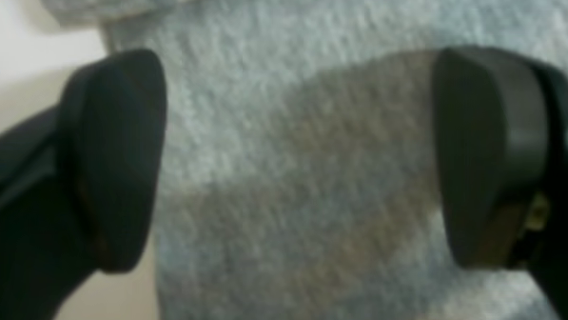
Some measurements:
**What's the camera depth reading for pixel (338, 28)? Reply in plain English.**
I'd estimate 13.1 cm.

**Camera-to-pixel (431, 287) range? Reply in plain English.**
About 13.8 cm from the camera.

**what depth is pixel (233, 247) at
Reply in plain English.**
It's roughly 15.8 cm from the lens.

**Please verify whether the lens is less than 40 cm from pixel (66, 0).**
Yep.

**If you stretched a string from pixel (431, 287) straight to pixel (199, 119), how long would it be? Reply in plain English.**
~7.9 cm

